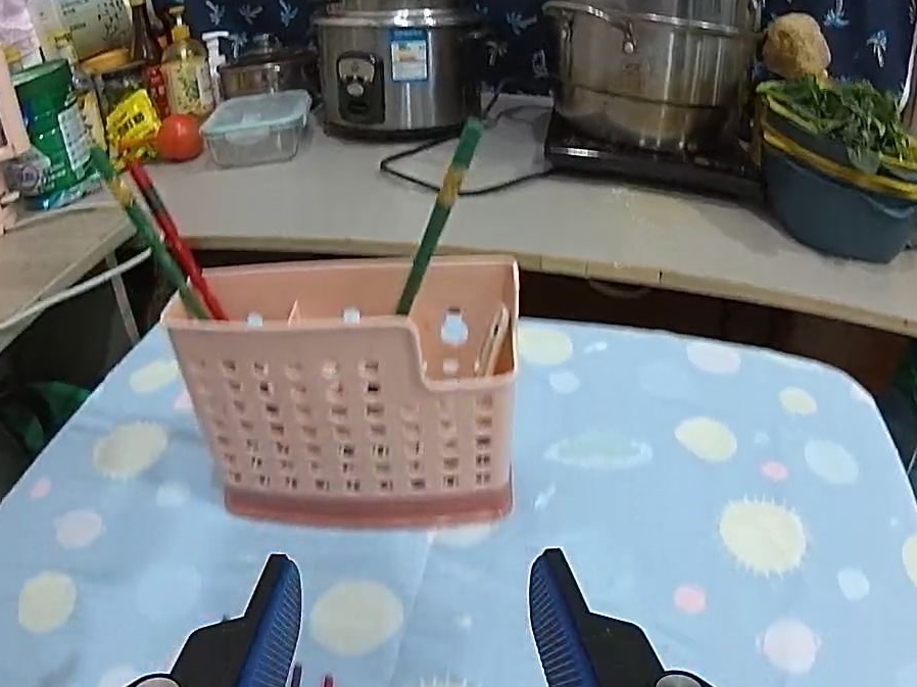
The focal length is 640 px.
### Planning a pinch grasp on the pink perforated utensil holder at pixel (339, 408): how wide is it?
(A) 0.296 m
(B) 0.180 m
B

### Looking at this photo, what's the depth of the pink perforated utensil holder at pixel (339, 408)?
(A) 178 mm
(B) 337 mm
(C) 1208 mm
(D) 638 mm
B

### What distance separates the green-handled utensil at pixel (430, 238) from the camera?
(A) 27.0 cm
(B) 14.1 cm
A

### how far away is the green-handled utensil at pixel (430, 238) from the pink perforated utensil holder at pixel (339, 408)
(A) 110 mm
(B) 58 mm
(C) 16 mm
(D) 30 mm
A

